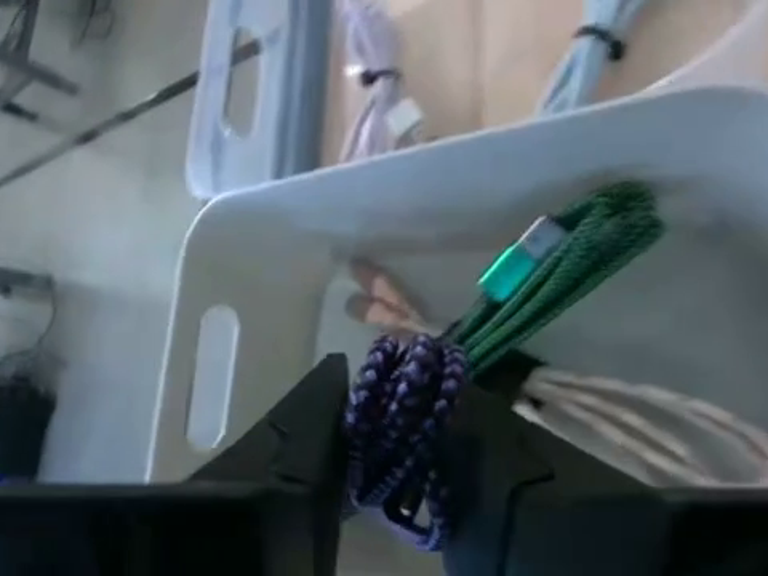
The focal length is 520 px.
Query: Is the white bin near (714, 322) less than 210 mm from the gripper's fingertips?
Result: yes
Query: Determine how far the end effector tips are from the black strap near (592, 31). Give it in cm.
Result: approximately 16.6 cm
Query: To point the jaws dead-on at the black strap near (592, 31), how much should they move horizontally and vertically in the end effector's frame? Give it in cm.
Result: 8.3 cm to the right, 8.2 cm up
